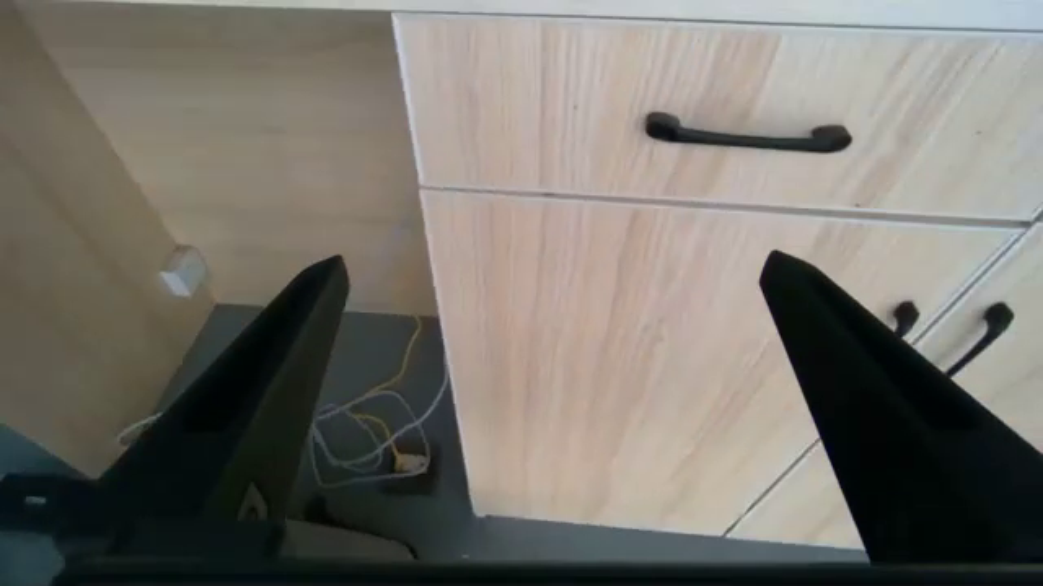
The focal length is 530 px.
(1) If a wiper moved leftward across the whole photo, which would it pass later, the small white block seen at column 183, row 275 or the black handle? Format: JSON
Solution: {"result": "the small white block"}
(2) In a horizontally flipped copy of this photo, is the black handle to the left or right of the small white block seen at column 183, row 275? Format: JSON
Solution: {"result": "left"}
(3) If a grayscale depth render shows close things white and distant things black, which would be whiter, the small white block seen at column 183, row 275 or the black handle? Format: JSON
Solution: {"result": "the black handle"}
(4) With depth measured from the camera, does `depth(the black handle) > depth(the small white block seen at column 183, row 275)` hold? Format: JSON
Solution: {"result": "no"}
